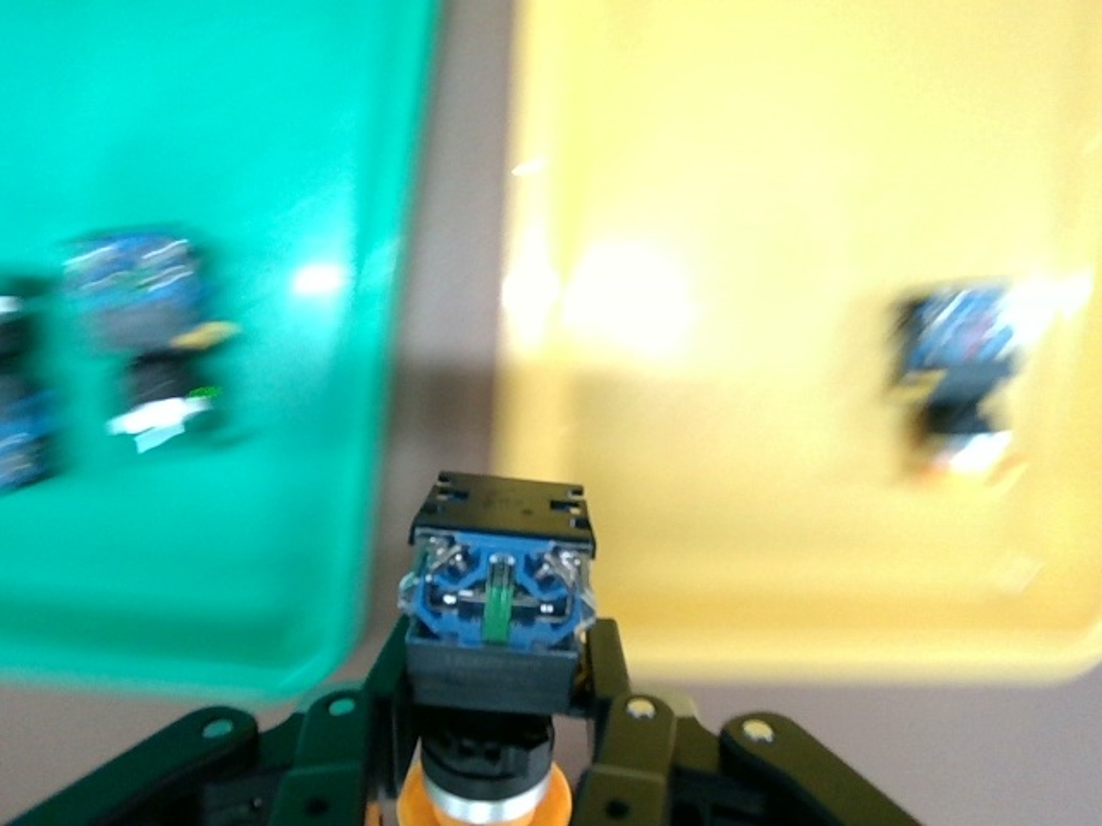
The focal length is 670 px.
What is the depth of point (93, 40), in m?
0.237
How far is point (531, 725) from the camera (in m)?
0.131
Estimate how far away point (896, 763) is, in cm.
30.0
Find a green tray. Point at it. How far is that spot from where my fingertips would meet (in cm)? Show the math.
Where the fingertips would meet: pixel (511, 658), depth ~ 16.4 cm
Green tray: pixel (197, 563), depth ~ 26.1 cm
Ahead = object depth - fingertip depth = 26.1 - 16.4 = 9.7 cm
Right of the fingertips ~ -13.1 cm
Down from the fingertips ~ -0.1 cm
Straight-line distance = sqrt(ahead**2 + right**2 + down**2) = sqrt(9.7**2 + (-13.1)**2 + (-0.1)**2) = 16.3 cm
